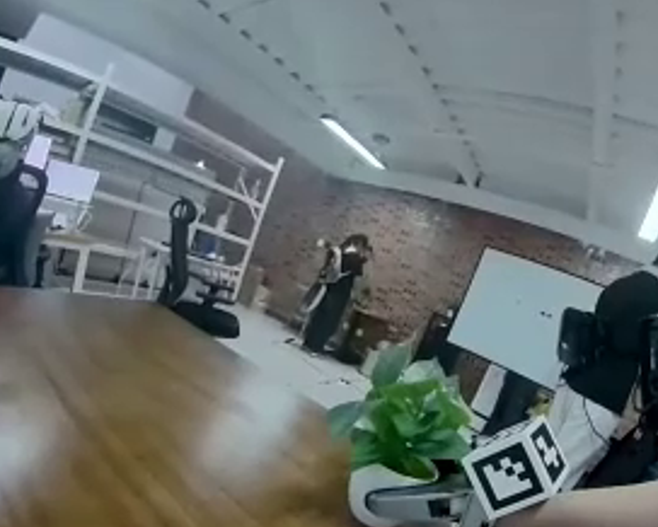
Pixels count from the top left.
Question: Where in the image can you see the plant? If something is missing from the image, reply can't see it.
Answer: <410, 424>

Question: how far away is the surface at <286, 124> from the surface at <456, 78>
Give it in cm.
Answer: 243 cm.

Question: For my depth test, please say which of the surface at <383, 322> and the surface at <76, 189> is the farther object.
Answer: The surface at <383, 322>.

